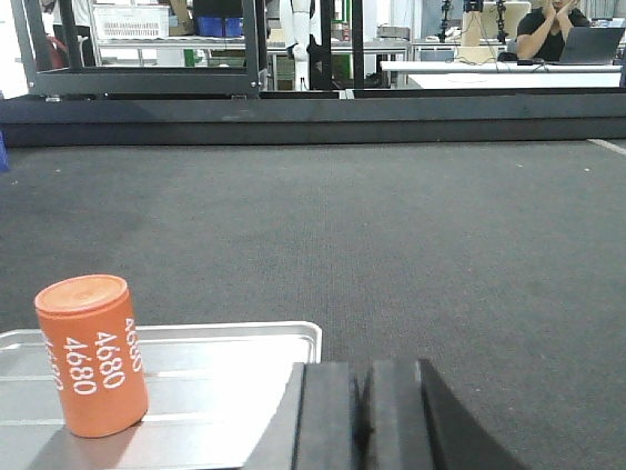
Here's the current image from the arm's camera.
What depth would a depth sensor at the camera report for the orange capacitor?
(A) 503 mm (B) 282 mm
B
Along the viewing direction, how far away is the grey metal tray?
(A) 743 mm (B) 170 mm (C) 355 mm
C
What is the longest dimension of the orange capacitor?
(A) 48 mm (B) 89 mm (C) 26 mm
B
